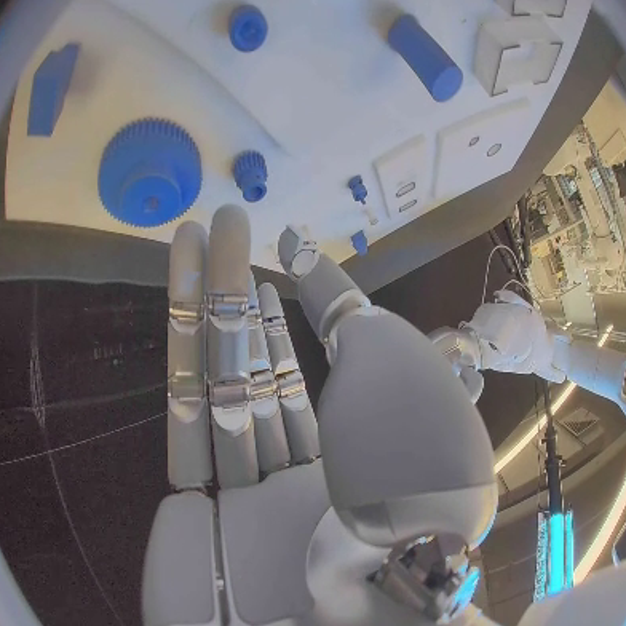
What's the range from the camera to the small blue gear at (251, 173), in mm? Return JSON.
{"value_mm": 125}

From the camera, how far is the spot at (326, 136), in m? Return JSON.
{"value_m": 0.130}

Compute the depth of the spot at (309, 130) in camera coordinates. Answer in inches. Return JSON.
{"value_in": 4.7}

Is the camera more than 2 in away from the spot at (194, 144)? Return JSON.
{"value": true}

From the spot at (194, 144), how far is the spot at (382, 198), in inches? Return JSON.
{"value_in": 7.9}

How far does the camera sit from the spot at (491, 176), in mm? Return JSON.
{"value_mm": 235}

